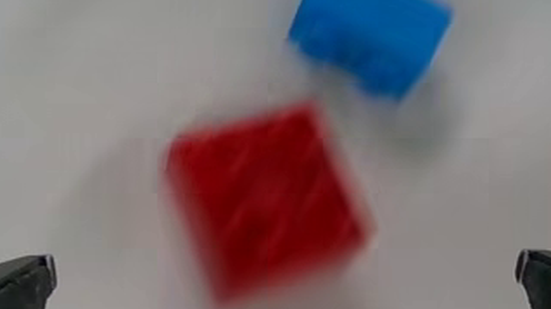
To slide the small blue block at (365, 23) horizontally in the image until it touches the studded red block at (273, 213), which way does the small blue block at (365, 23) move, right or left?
Left

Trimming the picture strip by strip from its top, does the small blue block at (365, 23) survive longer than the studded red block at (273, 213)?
No

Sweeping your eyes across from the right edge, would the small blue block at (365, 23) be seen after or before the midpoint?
Before

